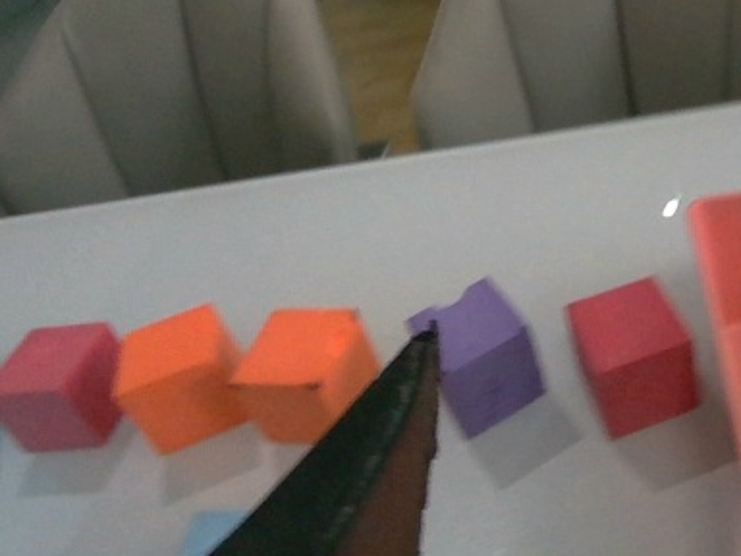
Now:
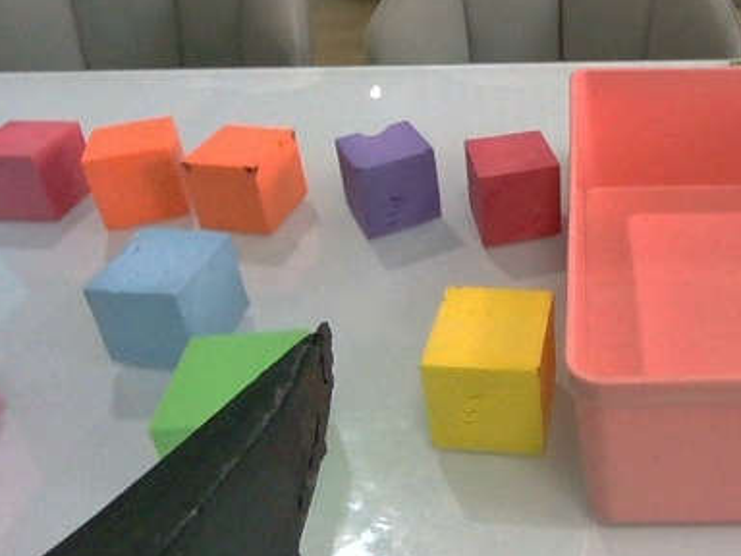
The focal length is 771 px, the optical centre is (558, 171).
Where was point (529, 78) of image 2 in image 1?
[609, 149]
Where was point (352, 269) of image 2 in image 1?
[454, 492]
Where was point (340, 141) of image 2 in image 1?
[416, 322]
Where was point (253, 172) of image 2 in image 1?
[317, 389]
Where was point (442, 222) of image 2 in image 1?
[549, 401]
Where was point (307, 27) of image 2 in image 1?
[342, 95]
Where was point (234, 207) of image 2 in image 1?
[301, 420]
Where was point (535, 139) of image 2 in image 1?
[651, 294]
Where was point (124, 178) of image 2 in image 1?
[169, 401]
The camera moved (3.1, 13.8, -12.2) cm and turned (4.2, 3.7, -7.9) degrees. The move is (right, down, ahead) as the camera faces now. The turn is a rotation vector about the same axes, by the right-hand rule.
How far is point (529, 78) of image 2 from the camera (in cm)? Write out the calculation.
Match in image 1: (609, 149)
Lens distortion: small
Corrected for the turn = (609, 149) rotated by (-4.2, -3.7, 7.9) degrees = (558, 209)
Shift in y = 209 − 78 = 131 px
Pixels from centre = 209 − 171 = 38 px
Depth = (focal length × move down − pixels from centre × move ahead) ÷ shift = (771 × 13.8 − 38 × (-12.2)) ÷ 131 = (10639.8 − (-463.6)) ÷ 131 = 11103.4 ÷ 131 = 84.8 cm
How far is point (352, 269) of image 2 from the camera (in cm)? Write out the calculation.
Match in image 1: (454, 492)
Lens distortion: small
Corrected for the turn = (454, 492) rotated by (-4.2, -3.7, 7.9) degrees = (349, 543)
Shift in y = 543 − 269 = 274 px
Pixels from centre = 543 − 171 = 372 px
Depth = (focal length × move down − pixels from centre × move ahead) ÷ shift = (771 × 13.8 − 372 × (-12.2)) ÷ 274 = (10639.8 − (-4538.4)) ÷ 274 = 15178.2 ÷ 274 = 55.4 cm
